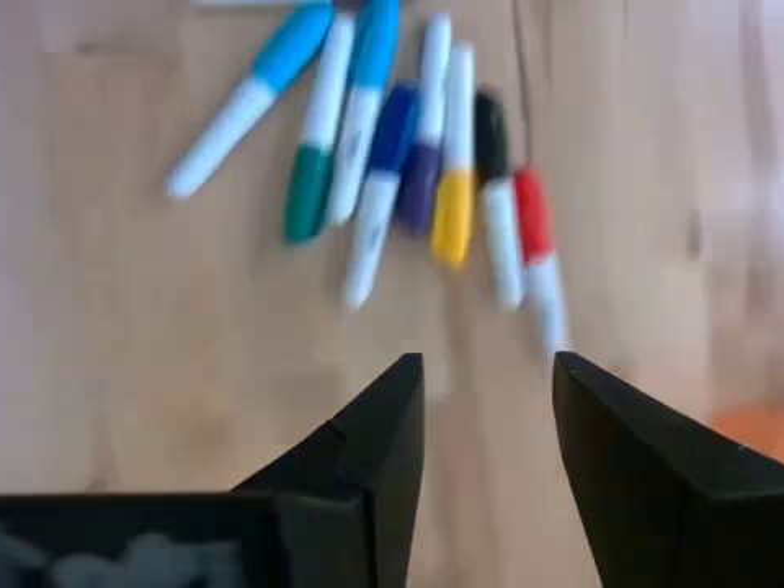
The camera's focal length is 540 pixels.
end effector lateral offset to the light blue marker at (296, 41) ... left by 2.6 in
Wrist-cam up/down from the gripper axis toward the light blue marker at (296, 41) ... up
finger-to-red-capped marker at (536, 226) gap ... 4.9 in
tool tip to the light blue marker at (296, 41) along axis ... 4.6 in
